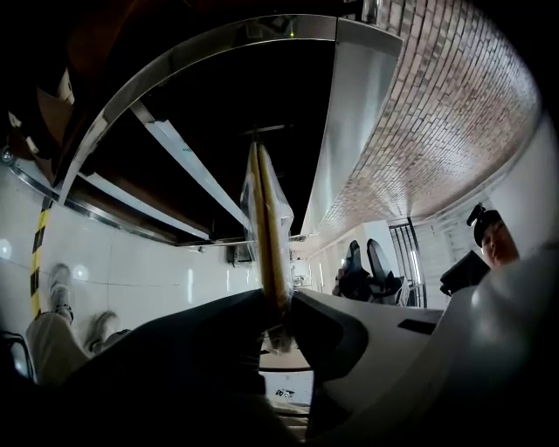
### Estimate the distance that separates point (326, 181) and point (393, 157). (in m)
0.990 meters

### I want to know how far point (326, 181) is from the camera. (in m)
0.259 meters

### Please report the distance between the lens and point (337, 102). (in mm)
115 millimeters

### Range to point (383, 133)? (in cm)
57.8 centimeters

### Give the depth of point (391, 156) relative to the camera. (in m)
0.739 meters

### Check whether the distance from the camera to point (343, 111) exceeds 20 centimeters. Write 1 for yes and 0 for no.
0

